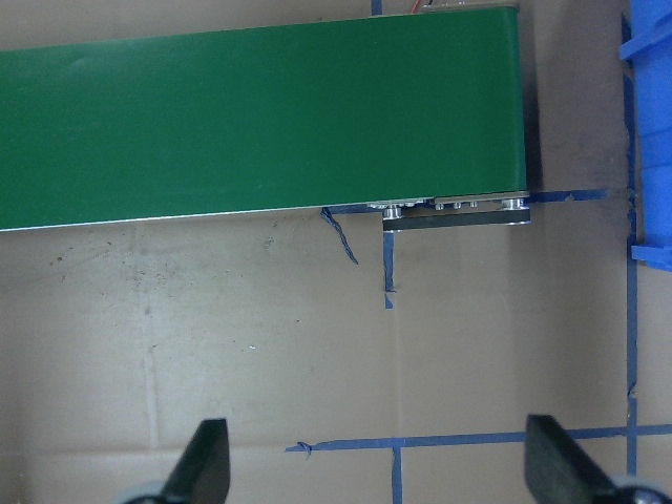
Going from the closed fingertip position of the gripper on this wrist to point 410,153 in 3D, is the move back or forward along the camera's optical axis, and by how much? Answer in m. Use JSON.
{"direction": "forward", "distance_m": 0.247}

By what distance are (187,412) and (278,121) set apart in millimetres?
306

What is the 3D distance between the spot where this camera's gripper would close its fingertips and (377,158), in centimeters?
28.4

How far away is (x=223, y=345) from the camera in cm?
49.4

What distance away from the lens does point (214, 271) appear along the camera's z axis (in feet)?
1.60

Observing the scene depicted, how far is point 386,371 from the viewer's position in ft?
1.62

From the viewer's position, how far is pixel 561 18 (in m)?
0.47

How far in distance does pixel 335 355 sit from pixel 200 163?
0.745ft

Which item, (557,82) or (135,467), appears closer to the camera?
(557,82)

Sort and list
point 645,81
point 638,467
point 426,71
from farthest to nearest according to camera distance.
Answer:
point 638,467 → point 645,81 → point 426,71

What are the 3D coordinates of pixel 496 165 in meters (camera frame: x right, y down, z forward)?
(0.131, -0.072, 0.406)

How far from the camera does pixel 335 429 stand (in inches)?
19.60

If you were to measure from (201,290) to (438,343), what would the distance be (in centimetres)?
24.4

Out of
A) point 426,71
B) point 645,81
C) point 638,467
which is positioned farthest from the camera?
point 638,467

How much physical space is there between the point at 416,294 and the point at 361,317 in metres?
0.06

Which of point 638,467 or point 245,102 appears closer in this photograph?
point 245,102

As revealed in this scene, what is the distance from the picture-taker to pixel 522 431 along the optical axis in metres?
0.49

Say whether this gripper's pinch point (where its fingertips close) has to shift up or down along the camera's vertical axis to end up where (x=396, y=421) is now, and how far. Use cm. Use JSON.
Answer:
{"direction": "down", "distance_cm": 11.5}

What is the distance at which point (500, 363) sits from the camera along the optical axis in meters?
0.49

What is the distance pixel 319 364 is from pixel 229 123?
248 millimetres

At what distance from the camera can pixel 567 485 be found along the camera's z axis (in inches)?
4.63

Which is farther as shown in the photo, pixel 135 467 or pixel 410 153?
pixel 135 467

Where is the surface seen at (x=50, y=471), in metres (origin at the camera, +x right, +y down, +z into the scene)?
(-0.300, 0.230, 0.506)

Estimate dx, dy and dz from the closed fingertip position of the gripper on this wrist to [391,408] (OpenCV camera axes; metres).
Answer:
(0.042, 0.101, 0.335)

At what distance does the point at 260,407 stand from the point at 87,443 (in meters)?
0.18

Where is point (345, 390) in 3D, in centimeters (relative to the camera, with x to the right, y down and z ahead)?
(0.8, 14.0, 49.5)

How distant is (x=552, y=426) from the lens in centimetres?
13.5
